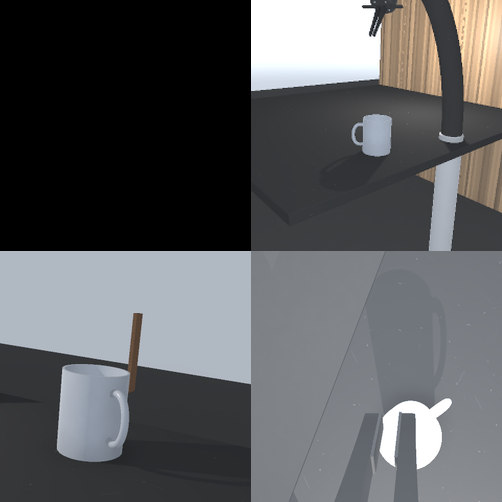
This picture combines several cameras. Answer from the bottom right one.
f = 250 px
[request] Say which is more distant from the camera: the mug near (423, 430) or pixel (325, 356). Return JSON.
[reply] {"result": "pixel (325, 356)"}
[request] Has pixel (374, 271) got more than 700 millimetres of space between it and the camera? Return JSON.
[reply] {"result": true}
[request] If I drew a straight line from pixel (330, 284) to the mug near (423, 430), how long would it be, in mm? No need to be exact. Return JSON.
[reply] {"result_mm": 907}
